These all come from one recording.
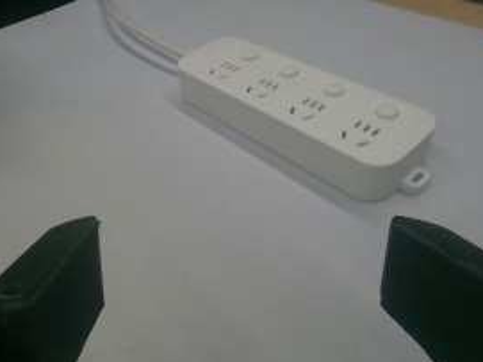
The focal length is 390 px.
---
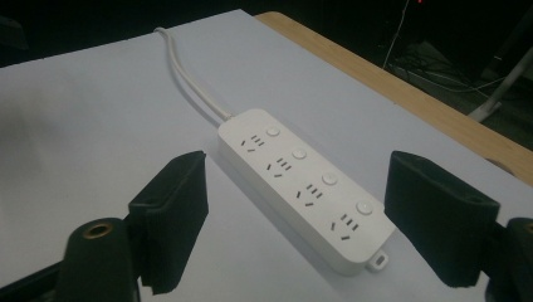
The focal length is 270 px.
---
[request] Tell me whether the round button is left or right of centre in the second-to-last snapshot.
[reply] right
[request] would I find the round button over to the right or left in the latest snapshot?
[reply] right
